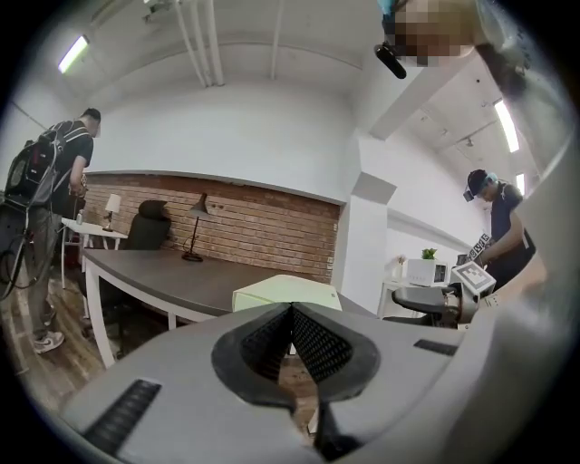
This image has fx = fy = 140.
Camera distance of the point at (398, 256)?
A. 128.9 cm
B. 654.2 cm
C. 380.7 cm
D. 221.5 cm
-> A.
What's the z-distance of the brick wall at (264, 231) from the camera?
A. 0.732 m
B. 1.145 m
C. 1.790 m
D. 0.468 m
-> B.
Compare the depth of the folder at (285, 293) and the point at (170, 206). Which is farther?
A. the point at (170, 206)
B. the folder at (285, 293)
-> A.
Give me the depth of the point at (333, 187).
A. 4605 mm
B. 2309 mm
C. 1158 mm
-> C.
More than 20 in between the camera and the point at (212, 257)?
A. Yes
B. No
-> A.
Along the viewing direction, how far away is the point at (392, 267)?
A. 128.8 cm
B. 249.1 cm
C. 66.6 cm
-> A.
